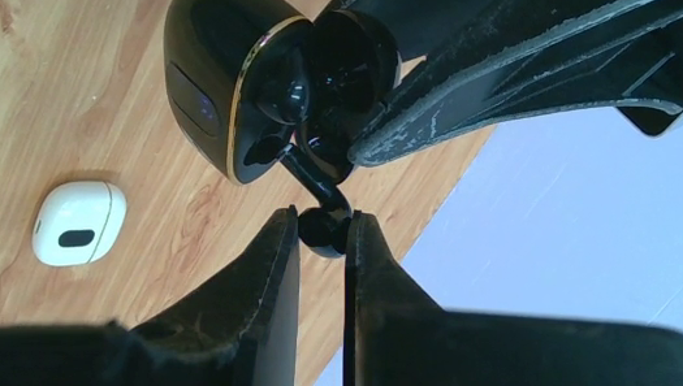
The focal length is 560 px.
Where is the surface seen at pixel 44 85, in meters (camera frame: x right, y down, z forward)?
(-0.142, -0.052, 0.262)

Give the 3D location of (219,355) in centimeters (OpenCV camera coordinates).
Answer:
(-1.2, 1.6, 5.5)

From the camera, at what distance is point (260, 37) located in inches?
4.27

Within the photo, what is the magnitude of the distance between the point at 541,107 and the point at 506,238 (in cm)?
48.9

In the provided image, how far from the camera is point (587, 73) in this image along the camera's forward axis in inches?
5.89

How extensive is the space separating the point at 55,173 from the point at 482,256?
462 millimetres

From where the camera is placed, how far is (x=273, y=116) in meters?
0.120

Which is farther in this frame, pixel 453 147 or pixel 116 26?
pixel 453 147

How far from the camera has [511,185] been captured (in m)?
0.612

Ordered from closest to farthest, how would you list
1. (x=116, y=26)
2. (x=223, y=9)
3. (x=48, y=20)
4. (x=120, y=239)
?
(x=223, y=9)
(x=48, y=20)
(x=116, y=26)
(x=120, y=239)

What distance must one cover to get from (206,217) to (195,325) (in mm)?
336

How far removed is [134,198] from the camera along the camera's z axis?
1.134 feet

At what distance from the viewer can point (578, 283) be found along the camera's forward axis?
0.566 meters

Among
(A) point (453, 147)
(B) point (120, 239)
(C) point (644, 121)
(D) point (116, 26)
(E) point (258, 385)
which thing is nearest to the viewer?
(E) point (258, 385)

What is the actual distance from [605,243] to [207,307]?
0.545 meters

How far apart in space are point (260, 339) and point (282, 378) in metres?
0.029

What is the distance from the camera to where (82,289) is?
36.9cm

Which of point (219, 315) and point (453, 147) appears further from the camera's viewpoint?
point (453, 147)

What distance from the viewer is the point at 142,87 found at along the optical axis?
29.8 centimetres

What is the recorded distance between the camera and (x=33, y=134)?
275 millimetres

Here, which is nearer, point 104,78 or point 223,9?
point 223,9

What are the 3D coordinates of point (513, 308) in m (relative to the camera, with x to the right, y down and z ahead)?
(0.184, 0.123, 0.607)

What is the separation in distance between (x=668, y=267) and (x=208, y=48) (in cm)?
53.1
